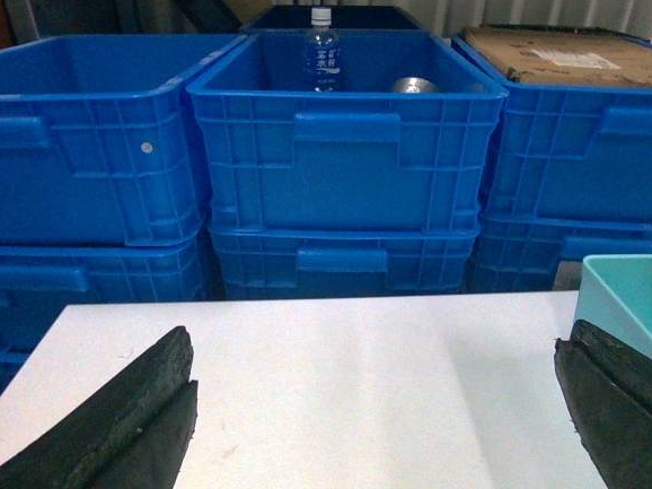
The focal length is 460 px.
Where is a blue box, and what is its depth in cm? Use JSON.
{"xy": [361, 158], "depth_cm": 47.1}
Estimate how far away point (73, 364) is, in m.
0.422
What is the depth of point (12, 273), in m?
0.489
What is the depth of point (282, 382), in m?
0.405
